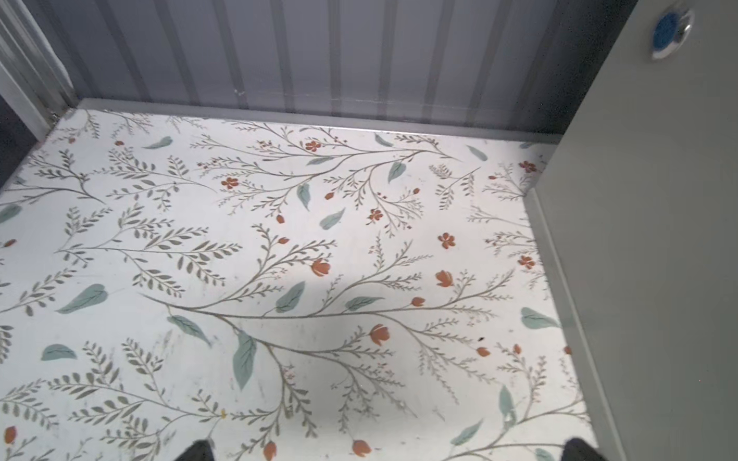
Can you estimate how far the spot at [137, 213] is from the spot at [414, 167] in m? Round it. Just the number.
0.26

Can you estimate how far the spot at [434, 127] is from the spot at [526, 157] in m? Round it. Just the number.
0.12

Can you estimate how far the spot at [670, 450] is from the spot at [116, 282] in m? Round it. Just the number.
0.38

Please determine whether the spot at [116, 282] is closer to the camera than the spot at [301, 451]. Answer yes or no.
No.

Which is farther away in this picture, the spot at [137, 213] or the spot at [434, 127]?
spot at [434, 127]

Say the depth of the spot at [414, 167]. Give it in m. Round it. Just the number.
0.38

Distance from camera: which is greater, the spot at [526, 157] or the spot at [670, 450]?
spot at [526, 157]

